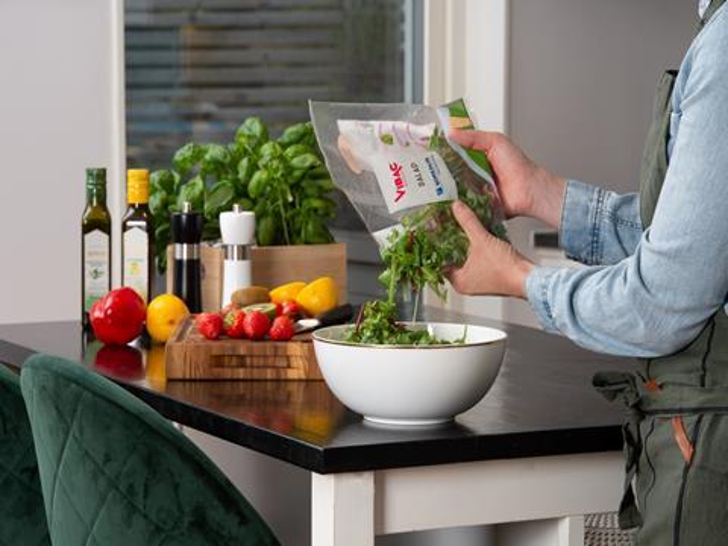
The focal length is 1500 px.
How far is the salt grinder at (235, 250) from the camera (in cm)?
266.8
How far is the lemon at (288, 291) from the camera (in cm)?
254.1
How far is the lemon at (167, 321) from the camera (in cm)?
255.7
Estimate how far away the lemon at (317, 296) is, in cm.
248.0
